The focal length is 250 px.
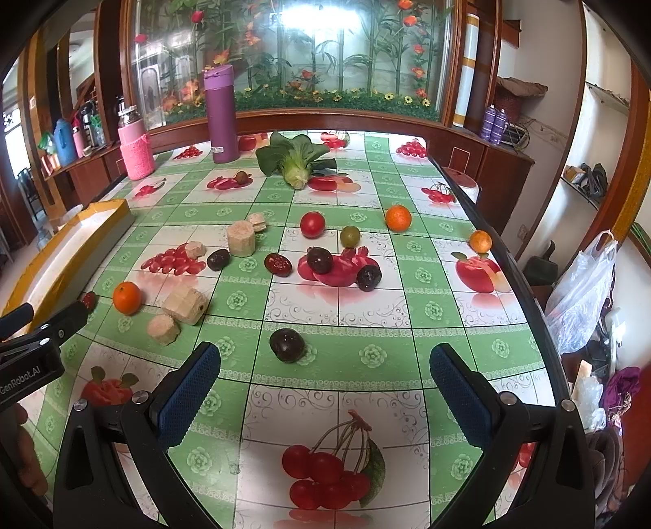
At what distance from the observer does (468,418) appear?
6.5 cm

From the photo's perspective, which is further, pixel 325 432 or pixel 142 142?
pixel 142 142

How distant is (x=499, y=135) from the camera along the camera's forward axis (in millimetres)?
949

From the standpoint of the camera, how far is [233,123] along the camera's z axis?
44.0 cm

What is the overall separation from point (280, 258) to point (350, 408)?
0.512 feet

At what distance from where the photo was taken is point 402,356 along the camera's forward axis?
195 mm

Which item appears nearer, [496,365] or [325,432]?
[325,432]

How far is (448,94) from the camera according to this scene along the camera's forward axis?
0.946 metres

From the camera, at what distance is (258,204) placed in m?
0.352

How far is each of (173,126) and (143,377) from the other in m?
1.414

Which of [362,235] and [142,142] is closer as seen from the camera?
[362,235]

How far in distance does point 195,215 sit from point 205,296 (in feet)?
0.542

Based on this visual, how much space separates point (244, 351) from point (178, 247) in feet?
0.582

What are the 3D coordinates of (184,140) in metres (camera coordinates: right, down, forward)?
(-0.772, -0.727, 1.093)

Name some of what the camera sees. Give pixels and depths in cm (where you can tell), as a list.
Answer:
- dark plum [287,345]: 18.0 cm
- red tomato [312,224]: 28.6 cm
- plastic bag [582,293]
- green fruit [350,236]: 27.8 cm

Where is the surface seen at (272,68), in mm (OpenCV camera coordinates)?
(-258, -1036, 946)

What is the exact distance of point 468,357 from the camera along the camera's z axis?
0.627ft

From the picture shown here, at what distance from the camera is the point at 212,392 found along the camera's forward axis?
165 mm
